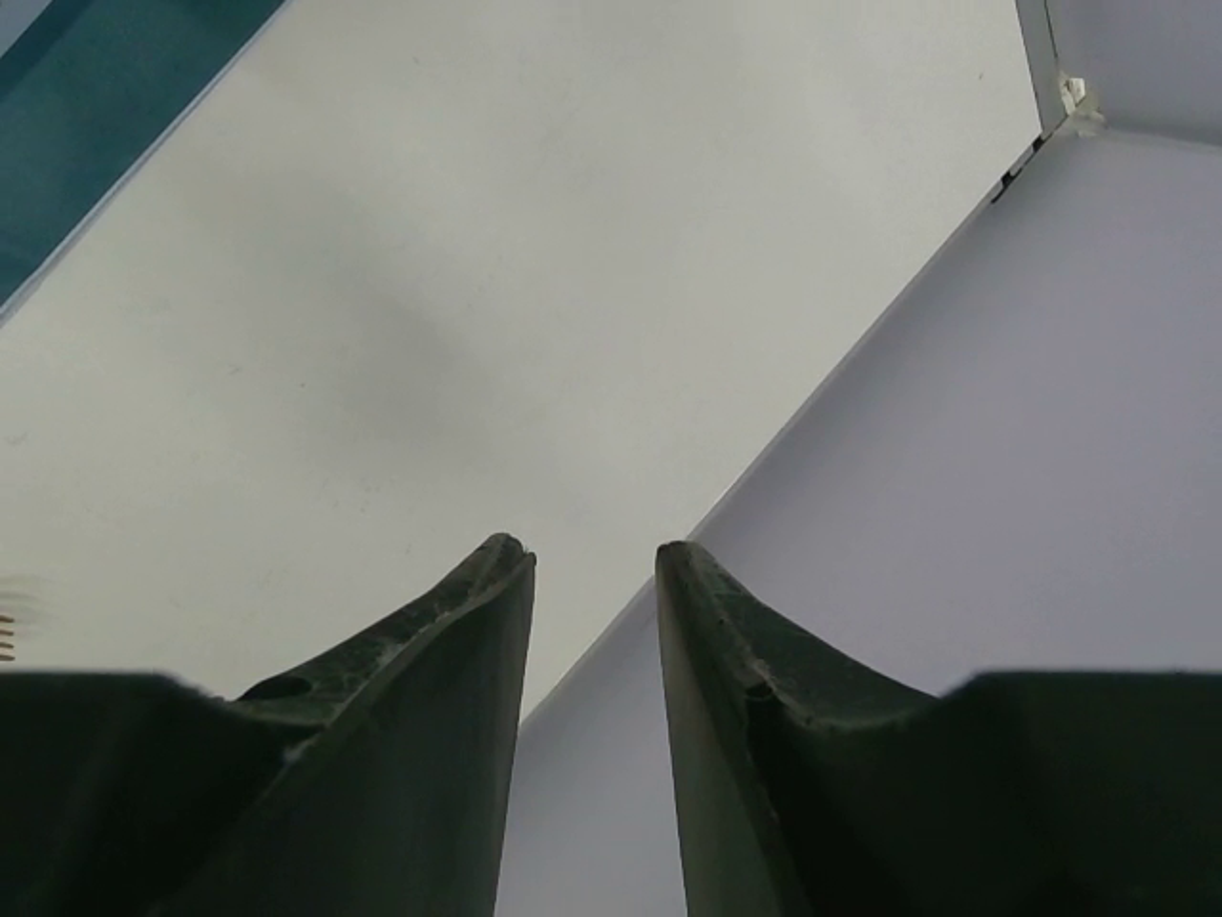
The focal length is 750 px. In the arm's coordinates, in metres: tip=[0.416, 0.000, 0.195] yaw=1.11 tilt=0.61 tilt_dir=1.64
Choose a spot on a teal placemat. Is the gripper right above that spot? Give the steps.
Teal placemat: at (104, 71)
Where the gripper would land: (352, 279)
Error right in the picture ≈ -0.059 m
Error up in the picture ≈ 0.072 m
Picture right, in the arm's axes = (cos(yaw), sin(yaw)) = (cos(1.11), sin(1.11)) = (0.445, 0.896)
Picture up, in the arm's axes = (-sin(yaw), cos(yaw)) = (-0.896, 0.445)
Move = error right × picture right + error up × picture up = -0.059 × (0.445, 0.896) + 0.072 × (-0.896, 0.445) = (-0.091, -0.021) m
Goal = tip + move = (0.416, 0.000) + (-0.091, -0.021) = (0.325, -0.021) m
Distance to move = √((-0.091)² + (-0.021)²) = 0.093 m
Lined up (within 0.02 m)? 0.093 ≥ 0.02, so no
